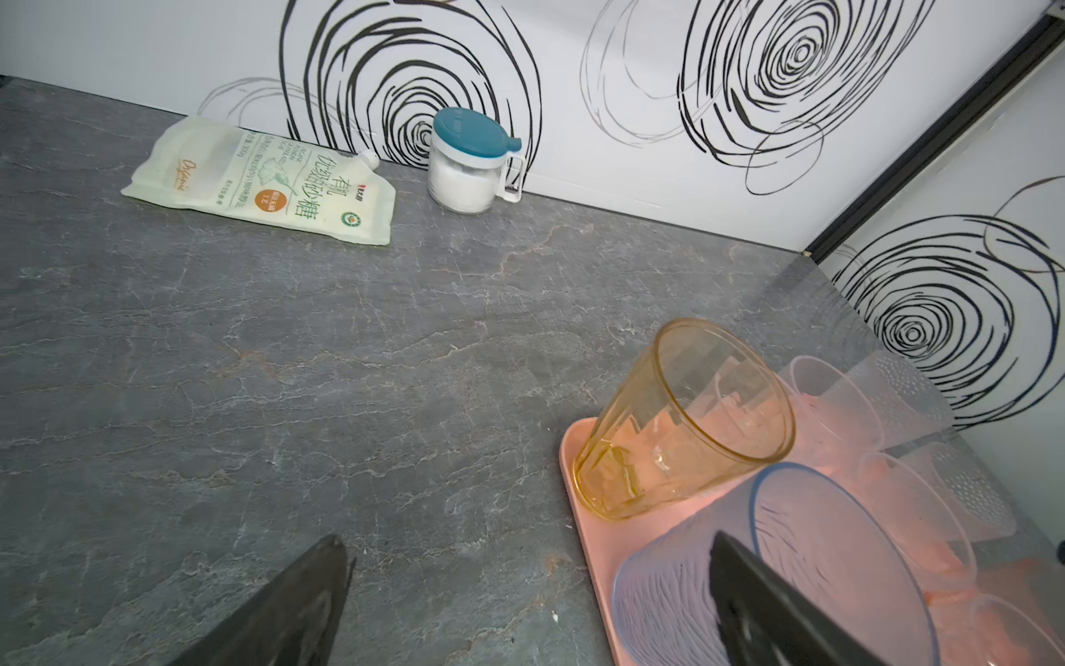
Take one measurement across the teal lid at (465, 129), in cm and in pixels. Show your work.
True size: about 9.1 cm
Opposite edges: (435, 116), (514, 151)
Apparent size = sqrt((514 - 435)^2 + (151 - 116)^2) = 86 px
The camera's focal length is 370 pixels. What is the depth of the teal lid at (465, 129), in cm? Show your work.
Distance from the camera = focal length * true size / apparent size = 370 * 9.1 / 86 = 39.2 cm
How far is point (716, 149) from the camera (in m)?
0.575
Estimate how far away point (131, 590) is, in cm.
18.5
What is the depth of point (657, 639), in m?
0.201
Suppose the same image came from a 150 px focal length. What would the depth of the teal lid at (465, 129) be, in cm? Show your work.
Distance from the camera = focal length * true size / apparent size = 150 * 9.1 / 86 = 15.9 cm
